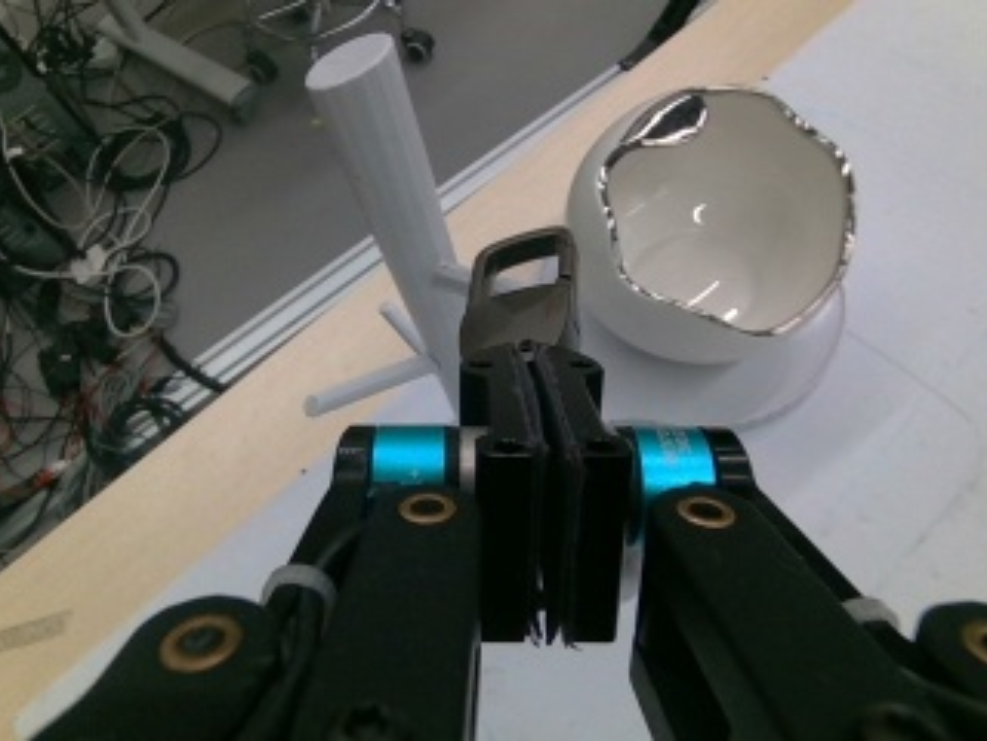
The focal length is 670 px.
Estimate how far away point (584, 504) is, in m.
0.078
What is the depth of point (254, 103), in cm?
149.8
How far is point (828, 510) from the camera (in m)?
0.329
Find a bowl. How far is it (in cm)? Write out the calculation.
Position in the image: (710, 192)
Edge pixels: (710, 91), (710, 362)
Size in the image = 362 − 91 = 271 px
Actual size ≈ 13.5 cm
Distance from the camera = focal length × actual size / size in the image = 670 × 13.5 / 271 = 33.4 cm
